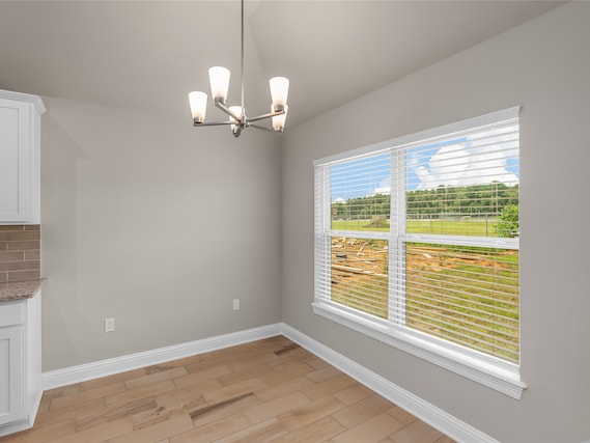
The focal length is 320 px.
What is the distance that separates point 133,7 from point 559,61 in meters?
2.65

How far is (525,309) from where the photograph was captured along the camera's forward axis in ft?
5.98

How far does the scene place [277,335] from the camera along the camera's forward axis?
381 centimetres

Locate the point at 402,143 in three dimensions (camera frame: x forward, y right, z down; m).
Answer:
(2.44, 0.81, -0.58)

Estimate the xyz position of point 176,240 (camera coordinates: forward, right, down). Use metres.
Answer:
(3.18, -1.20, 0.19)

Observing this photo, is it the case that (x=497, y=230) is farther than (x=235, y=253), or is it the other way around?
(x=235, y=253)

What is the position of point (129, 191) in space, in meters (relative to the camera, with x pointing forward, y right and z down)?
(2.94, -1.56, -0.28)

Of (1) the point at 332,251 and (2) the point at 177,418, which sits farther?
(1) the point at 332,251

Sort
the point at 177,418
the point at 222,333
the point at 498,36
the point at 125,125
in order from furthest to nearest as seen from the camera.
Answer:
the point at 222,333
the point at 125,125
the point at 177,418
the point at 498,36

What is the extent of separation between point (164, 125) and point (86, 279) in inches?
63.1

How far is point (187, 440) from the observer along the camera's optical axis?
2.05 metres

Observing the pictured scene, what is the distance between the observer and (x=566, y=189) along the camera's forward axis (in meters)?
1.66

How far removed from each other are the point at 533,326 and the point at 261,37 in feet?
9.07

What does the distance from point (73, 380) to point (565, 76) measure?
159 inches

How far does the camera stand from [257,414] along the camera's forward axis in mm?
2338

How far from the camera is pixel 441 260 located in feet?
7.52

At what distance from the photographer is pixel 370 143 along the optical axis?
2.72 metres

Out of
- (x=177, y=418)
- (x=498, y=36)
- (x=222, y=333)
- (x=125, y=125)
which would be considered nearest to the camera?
(x=498, y=36)

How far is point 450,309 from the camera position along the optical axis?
2.22 metres

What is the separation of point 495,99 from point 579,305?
119cm

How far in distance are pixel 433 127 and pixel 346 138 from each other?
875 mm

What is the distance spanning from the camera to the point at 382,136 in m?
2.62
